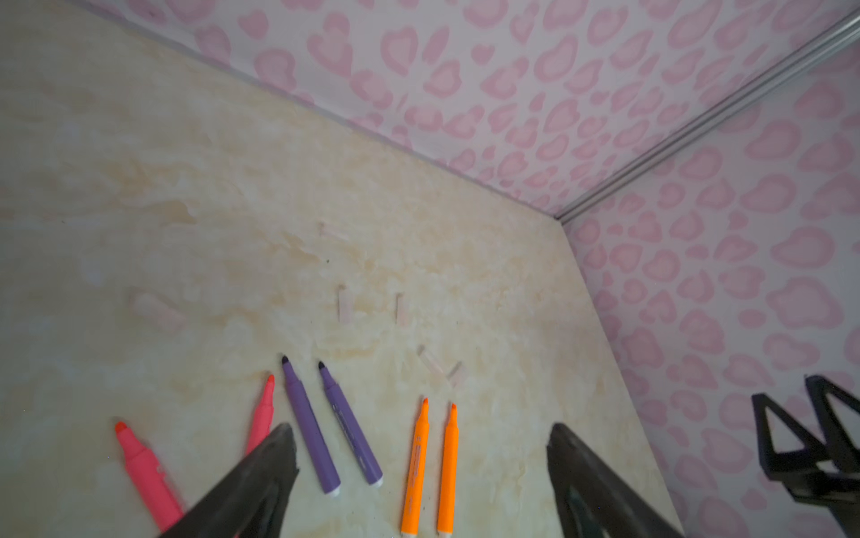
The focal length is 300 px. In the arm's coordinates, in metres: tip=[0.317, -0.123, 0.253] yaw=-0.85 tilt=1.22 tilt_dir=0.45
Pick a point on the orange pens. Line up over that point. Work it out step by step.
Orange pens: pixel (414, 461)
Spot straight below the gripper: (247, 493)
Error right in the image ≈ 0.152 m
Error up in the image ≈ 0.029 m
Image right, in the arm's axes = (cos(yaw), sin(yaw)) = (cos(-0.85), sin(-0.85)) = (0.660, -0.751)
Image up, in the arm's axes = (-sin(yaw), cos(yaw)) = (0.751, 0.660)
Move = error right × image right + error up × image up = 0.152 × (0.660, -0.751) + 0.029 × (0.751, 0.660) = (0.122, -0.095) m
Goal = tip + move = (0.317, -0.123) + (0.122, -0.095) = (0.439, -0.218) m
Length of the move = √(0.122² + (-0.095)²) = 0.155 m
Lined up to begin with (within 0.02 m)? 0.155 ≥ 0.02, so no
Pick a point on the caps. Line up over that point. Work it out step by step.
Caps: pixel (344, 305)
Spot straight below the gripper: (247, 493)
Error right in the image ≈ 0.048 m
Error up in the image ≈ 0.170 m
Image right, in the arm's axes = (cos(yaw), sin(yaw)) = (cos(-0.85), sin(-0.85)) = (0.660, -0.751)
Image up, in the arm's axes = (-sin(yaw), cos(yaw)) = (0.751, 0.660)
Move = error right × image right + error up × image up = 0.048 × (0.660, -0.751) + 0.170 × (0.751, 0.660) = (0.159, 0.076) m
Goal = tip + move = (0.317, -0.123) + (0.159, 0.076) = (0.476, -0.047) m
Length of the move = √(0.159² + 0.076²) = 0.176 m
Lined up to begin with (within 0.02 m)? 0.176 ≥ 0.02, so no
